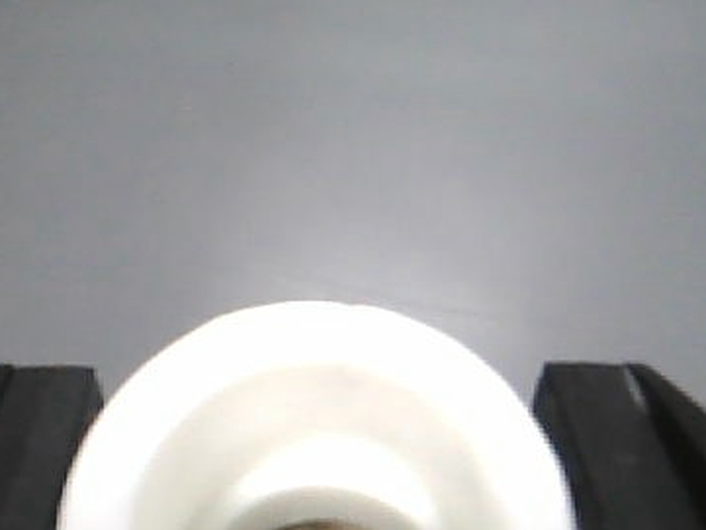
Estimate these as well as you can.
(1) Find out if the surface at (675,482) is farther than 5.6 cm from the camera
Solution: yes
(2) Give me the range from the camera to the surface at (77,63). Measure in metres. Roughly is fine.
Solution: Maybe 1.63 m.
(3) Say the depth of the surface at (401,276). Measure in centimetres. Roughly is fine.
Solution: 142 cm from the camera.
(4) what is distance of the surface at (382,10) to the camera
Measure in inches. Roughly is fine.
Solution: The camera is 66 in from the surface at (382,10).
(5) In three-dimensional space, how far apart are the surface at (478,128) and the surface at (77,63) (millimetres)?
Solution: It comes to 694 mm.
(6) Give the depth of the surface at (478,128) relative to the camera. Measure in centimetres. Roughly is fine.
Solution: It's roughly 154 cm from the lens.
